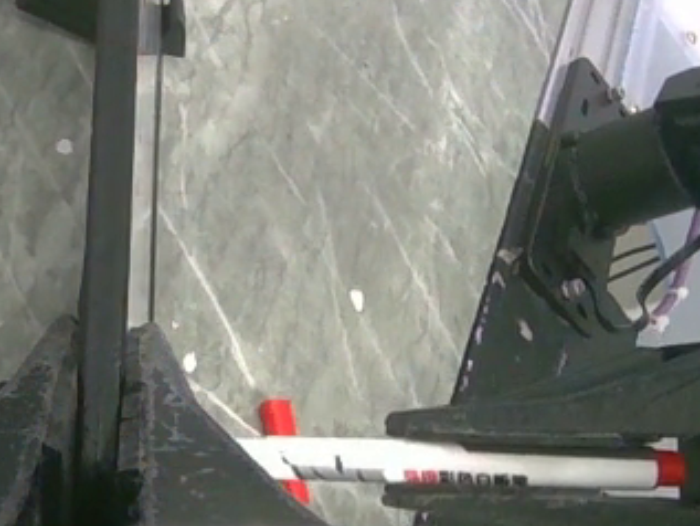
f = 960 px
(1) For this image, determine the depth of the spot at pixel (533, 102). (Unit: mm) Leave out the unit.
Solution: 621
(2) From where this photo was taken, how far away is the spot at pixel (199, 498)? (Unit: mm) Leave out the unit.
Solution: 80
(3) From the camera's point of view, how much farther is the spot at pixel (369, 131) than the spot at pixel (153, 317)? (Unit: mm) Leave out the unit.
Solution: 133
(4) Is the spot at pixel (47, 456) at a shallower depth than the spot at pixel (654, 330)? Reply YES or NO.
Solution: YES
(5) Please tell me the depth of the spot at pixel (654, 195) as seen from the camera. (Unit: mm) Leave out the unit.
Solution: 581
